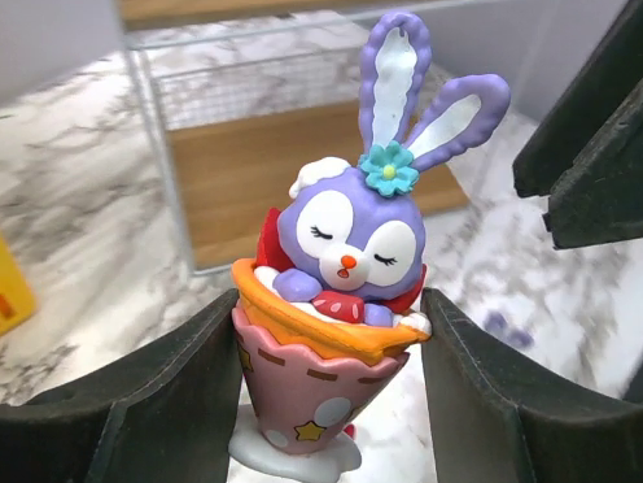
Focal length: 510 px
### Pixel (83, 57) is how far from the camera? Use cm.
Depth: 66.2 centimeters.

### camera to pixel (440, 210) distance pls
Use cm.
It's roughly 53.4 centimeters from the lens.

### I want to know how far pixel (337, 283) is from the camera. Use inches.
Depth: 4.6 inches.

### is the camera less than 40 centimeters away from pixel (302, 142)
nope

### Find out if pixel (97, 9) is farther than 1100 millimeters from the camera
nope

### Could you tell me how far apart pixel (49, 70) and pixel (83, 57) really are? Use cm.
Somewhere around 4.4 centimeters.

